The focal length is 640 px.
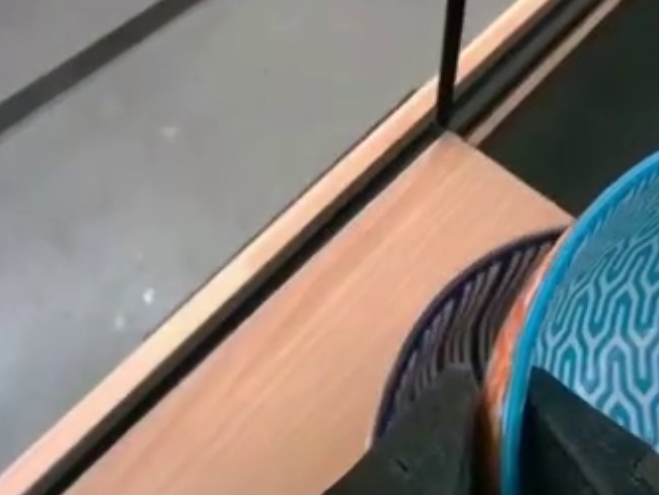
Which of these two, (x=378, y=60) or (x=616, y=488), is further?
(x=378, y=60)

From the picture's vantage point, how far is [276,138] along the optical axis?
56.95 inches

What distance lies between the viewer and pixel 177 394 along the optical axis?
0.820ft

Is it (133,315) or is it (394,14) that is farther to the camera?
(394,14)

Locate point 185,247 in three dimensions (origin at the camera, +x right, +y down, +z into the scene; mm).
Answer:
(-278, 2, 1336)

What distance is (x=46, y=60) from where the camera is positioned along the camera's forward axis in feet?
5.218

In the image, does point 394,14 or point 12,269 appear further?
point 394,14

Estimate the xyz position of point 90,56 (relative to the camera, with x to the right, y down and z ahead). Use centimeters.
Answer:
(-53.6, -43.3, 159.4)

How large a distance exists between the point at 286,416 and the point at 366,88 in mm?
1330

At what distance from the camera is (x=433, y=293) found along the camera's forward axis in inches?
10.34

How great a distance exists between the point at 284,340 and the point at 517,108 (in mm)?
201

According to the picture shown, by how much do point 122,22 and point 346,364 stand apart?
5.156 ft

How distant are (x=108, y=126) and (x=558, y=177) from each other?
4.312 feet

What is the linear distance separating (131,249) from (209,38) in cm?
56.4

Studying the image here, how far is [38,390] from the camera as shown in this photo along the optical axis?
1.223m

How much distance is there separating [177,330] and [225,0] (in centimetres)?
151.2

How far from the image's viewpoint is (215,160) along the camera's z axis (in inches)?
56.31

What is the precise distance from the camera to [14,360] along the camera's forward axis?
125.3 cm

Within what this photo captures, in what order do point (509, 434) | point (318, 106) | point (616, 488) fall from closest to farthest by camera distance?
point (616, 488)
point (509, 434)
point (318, 106)

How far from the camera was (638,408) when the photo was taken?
0.406ft

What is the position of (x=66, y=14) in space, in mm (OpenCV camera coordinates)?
(-608, -545, 1657)

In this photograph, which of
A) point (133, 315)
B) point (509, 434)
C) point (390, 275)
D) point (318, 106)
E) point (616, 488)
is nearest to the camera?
point (616, 488)

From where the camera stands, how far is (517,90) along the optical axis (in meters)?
0.367
